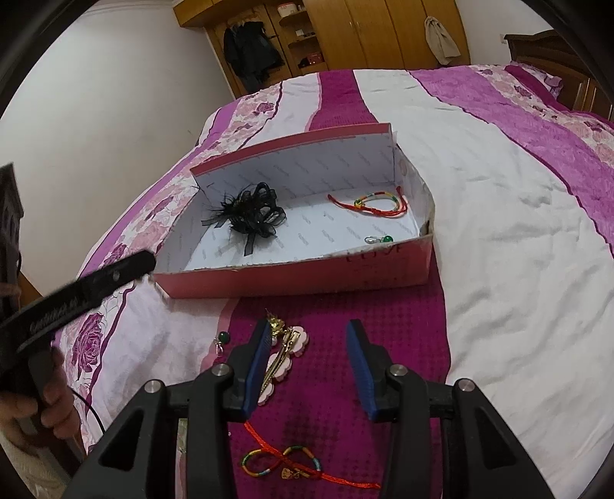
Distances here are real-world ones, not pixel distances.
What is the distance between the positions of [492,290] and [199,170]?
1.156 ft

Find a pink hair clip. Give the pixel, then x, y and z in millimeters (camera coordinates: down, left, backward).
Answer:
[284, 357], at (64, 16, -157)

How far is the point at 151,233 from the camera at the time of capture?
385 millimetres

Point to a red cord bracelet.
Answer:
[374,203]

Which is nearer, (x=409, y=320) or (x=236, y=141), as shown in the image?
(x=409, y=320)

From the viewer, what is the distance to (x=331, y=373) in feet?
0.471

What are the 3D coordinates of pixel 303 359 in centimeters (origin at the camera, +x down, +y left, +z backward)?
(6.5, 0.3, -15.7)

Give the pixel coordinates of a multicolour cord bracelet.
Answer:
(284, 464)

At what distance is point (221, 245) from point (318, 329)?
175 mm

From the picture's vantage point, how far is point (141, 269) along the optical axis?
13.8 centimetres

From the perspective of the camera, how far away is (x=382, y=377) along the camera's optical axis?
0.073 meters

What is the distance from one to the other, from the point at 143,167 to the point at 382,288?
2.059 metres

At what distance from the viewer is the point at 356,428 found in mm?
115

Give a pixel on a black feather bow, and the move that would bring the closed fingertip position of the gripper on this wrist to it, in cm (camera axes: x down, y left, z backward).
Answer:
(251, 213), offset (-9.4, 6.1, -11.7)

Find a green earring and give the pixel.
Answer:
(379,239)

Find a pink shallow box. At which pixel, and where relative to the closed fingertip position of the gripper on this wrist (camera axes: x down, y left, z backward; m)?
(307, 278), offset (-0.028, 0.001, -0.041)

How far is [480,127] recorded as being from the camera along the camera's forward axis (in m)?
0.337

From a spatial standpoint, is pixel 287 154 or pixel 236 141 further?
pixel 236 141

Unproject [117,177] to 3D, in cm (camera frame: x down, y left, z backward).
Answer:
(-66.4, 140.8, -122.6)

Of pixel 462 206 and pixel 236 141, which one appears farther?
pixel 236 141

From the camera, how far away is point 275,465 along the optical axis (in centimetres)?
10.9

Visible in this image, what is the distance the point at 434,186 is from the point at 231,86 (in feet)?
11.232

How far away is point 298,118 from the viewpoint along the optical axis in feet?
2.241
